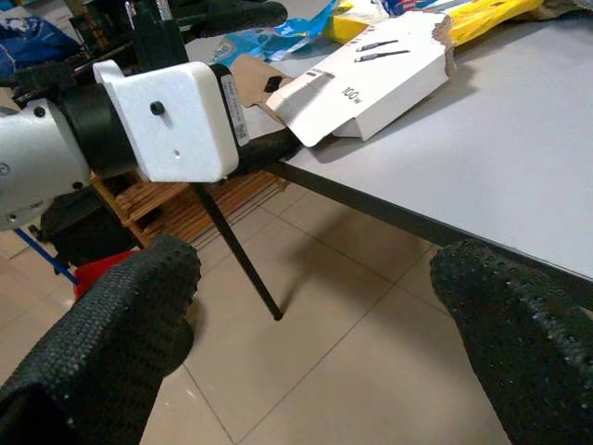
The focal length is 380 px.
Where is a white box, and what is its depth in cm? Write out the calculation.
Position in the image: (363, 87)
Edges: (294, 134), (450, 26)
Size in pixels = √((450 − 294)² + (134 − 26)²) = 190 px
Physical size ≈ 11.7 cm
Distance from the camera = focal length × physical size / size in pixels = 380 × 11.7 / 190 = 23.4 cm
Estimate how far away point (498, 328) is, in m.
0.075
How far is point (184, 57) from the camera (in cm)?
16.1
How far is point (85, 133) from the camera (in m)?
0.178
